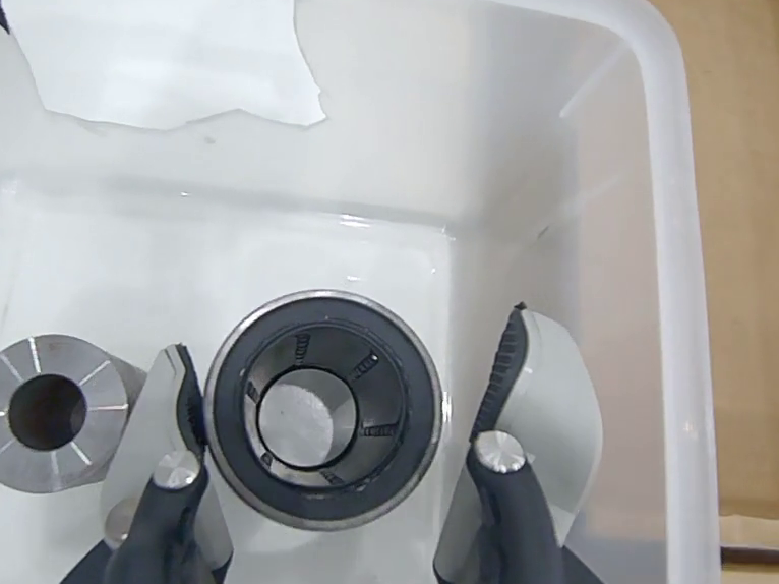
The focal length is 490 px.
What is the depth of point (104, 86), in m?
0.131
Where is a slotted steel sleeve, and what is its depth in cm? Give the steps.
Location: (41, 409)
Opposite edges: (15, 489), (76, 337)
Size in the image = √((76 − 15)² + (489 − 337)²) = 164 px
Actual size ≈ 3.8 cm
Depth = focal length × actual size ÷ size in the image = 490 × 3.8 ÷ 164 = 11.4 cm
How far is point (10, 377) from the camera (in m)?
0.115
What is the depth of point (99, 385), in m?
0.117
